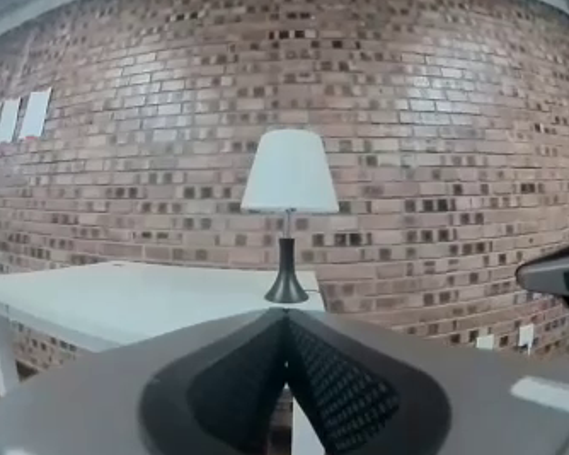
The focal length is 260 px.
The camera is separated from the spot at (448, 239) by 0.940 m.
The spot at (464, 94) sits 0.934 m from the camera.
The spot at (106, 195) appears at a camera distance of 0.989 m.
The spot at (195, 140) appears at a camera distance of 0.975 m.
